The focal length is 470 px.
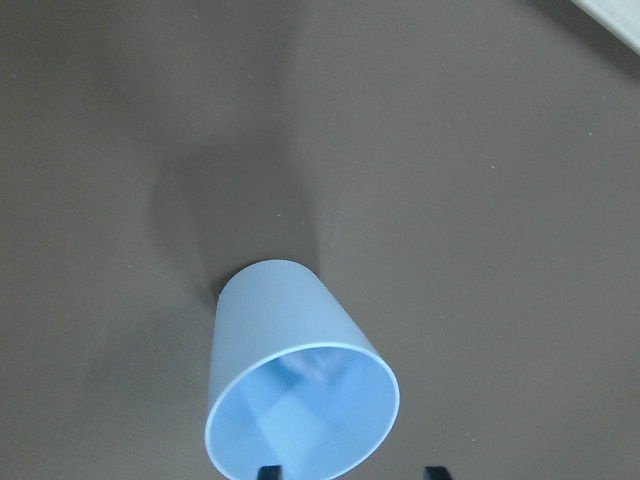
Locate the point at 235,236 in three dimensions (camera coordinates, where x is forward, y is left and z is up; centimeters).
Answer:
(22.6, 4.1, 0.3)

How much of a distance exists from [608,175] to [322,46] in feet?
0.627

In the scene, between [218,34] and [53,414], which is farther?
[53,414]

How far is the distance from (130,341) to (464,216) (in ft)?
0.622

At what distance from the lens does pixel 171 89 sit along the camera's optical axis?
0.189 meters

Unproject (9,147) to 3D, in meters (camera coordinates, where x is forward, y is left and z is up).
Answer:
(0.182, 0.122, 0.038)

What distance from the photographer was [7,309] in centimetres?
21.2

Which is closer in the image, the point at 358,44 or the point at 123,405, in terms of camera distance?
the point at 358,44

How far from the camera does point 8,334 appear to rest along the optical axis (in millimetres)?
217

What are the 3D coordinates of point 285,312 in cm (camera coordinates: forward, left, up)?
(18.3, 1.4, -2.8)

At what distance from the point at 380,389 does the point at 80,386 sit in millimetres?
156

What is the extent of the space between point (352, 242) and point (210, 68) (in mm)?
110

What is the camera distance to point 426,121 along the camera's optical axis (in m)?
0.227

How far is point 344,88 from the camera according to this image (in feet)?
0.683

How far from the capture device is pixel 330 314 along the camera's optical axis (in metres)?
0.188

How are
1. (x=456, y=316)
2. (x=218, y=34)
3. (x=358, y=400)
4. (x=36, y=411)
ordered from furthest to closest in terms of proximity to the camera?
(x=456, y=316) → (x=36, y=411) → (x=358, y=400) → (x=218, y=34)

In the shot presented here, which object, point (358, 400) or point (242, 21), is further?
point (358, 400)

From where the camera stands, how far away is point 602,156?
0.267m

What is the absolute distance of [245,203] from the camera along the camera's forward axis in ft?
0.722

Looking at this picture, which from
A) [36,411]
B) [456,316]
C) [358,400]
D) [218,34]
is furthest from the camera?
[456,316]

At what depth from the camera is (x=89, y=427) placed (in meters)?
0.254

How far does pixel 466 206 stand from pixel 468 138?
3.9 cm
